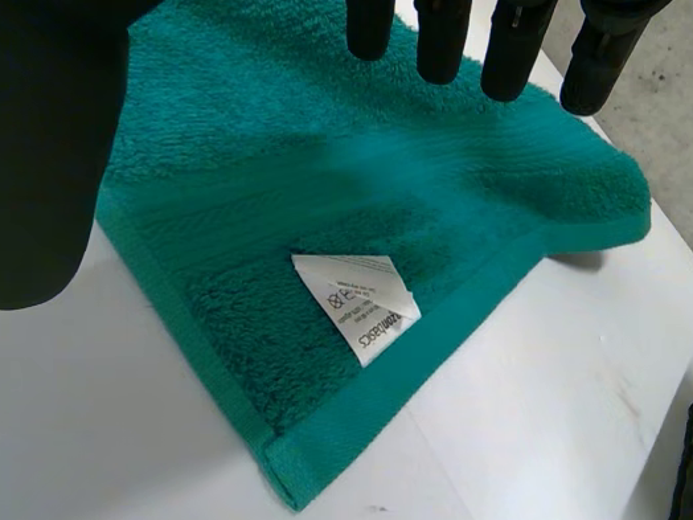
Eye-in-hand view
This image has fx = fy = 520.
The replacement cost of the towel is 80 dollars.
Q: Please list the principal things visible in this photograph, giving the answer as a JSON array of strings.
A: ["teal towel", "white label", "white surface", "black gripper fingers", "grey floor"]
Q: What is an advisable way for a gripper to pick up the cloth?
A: Pinch a hemmed edge gently.
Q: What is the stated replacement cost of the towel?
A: The stated replacement cost of the towel is 80 dollars.
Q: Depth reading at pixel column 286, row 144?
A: The photo places pixel column 286, row 144 at a depth of 21.5 cm.
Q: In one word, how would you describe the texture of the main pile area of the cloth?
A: Fluffy
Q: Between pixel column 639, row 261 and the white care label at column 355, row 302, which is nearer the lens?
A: For the white care label at column 355, row 302 versus pixel column 639, row 261, closer to the camera is the white care label at column 355, row 302.
